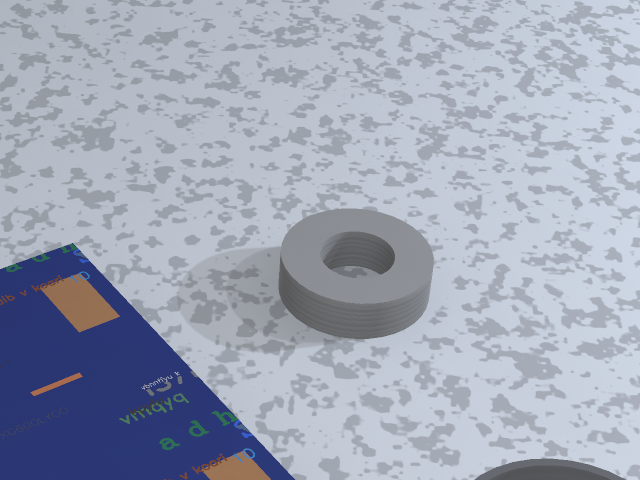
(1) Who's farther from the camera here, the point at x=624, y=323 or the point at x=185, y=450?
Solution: The point at x=624, y=323
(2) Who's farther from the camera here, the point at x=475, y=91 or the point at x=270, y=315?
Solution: The point at x=475, y=91
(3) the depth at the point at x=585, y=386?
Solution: 71.4 cm
